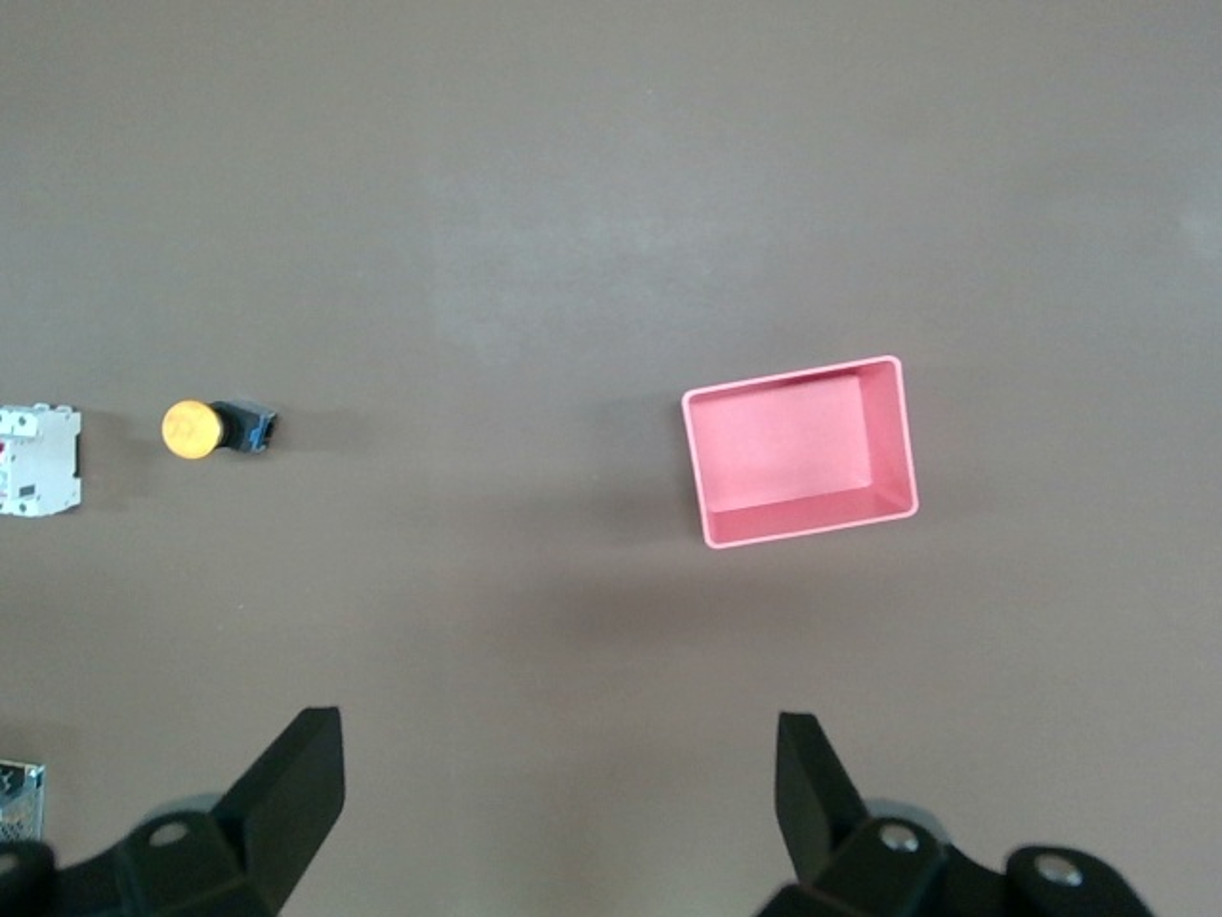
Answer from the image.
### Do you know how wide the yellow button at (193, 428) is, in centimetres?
3.9 centimetres.

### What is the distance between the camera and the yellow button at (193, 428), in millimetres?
492 millimetres.

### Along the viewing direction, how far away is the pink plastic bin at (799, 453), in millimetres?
555 millimetres.

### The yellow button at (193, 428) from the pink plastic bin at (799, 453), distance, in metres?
0.425 metres.

